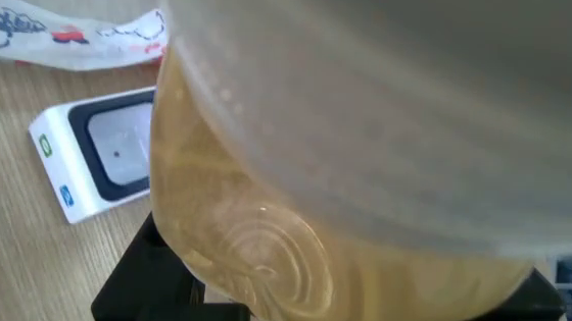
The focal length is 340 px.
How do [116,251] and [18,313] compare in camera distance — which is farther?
[116,251]

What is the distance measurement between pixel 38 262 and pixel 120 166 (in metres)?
0.103

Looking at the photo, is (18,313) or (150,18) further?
(150,18)

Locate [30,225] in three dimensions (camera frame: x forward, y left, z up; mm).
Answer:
(265, 212, -54)

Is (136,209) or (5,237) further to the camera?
(136,209)

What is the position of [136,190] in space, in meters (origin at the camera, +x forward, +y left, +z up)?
(0.275, 0.126, -0.025)

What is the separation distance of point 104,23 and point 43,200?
0.195 meters

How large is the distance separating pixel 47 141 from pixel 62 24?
0.130 metres

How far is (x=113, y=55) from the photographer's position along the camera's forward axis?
28.9cm

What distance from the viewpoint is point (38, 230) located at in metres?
0.268

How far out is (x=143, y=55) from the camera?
301mm

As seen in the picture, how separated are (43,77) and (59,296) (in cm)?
19.6

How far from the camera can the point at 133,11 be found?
37.8 cm

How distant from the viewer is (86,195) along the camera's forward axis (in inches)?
10.06

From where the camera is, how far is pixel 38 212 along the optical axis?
0.271m

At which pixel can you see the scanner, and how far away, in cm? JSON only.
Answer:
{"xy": [99, 162], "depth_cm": 26.3}

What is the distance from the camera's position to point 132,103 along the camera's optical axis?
28.9 centimetres

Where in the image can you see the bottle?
(283, 203)

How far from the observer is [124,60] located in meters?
0.291
